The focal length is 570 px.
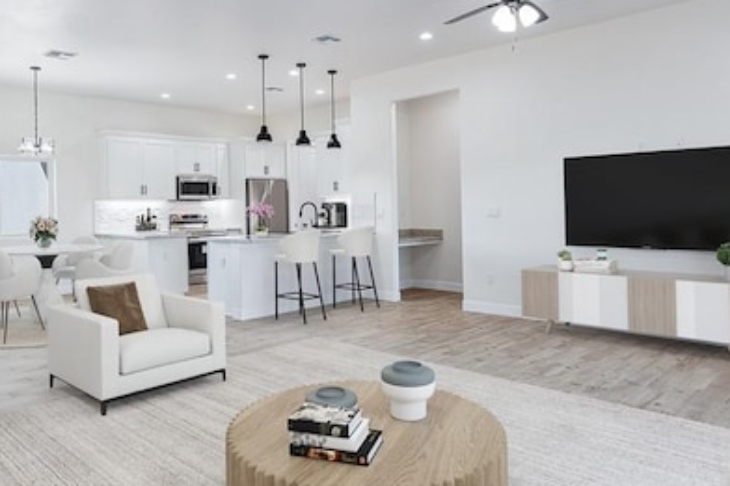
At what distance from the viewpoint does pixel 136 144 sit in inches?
344

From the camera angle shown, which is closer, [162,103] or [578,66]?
[578,66]

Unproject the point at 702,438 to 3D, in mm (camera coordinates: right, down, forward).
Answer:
(1780, 1020, 3203)

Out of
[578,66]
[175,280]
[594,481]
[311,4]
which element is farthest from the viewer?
[175,280]

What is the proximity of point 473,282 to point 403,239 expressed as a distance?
1.98 m

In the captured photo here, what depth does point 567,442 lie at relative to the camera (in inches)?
124

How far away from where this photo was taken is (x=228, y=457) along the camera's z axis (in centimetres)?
226

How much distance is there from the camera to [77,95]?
8.20 meters

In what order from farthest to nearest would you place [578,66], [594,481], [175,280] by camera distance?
[175,280] > [578,66] > [594,481]

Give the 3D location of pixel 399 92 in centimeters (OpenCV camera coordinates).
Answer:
(43, -198, 725)

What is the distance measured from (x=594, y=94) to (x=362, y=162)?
122 inches

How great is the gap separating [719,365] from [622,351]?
2.25ft

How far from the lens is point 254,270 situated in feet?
21.2

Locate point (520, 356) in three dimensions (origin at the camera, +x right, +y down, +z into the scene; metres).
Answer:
(1.26, 0.91, 4.83)

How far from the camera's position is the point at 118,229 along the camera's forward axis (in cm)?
883

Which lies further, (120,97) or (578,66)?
(120,97)

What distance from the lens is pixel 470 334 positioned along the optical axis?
5.64 metres

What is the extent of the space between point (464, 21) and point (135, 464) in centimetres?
457

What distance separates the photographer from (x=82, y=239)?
739 cm

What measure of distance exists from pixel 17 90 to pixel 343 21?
17.4 feet

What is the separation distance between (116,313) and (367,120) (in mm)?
4726

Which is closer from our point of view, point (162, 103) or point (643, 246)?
point (643, 246)

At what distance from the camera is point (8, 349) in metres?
5.13
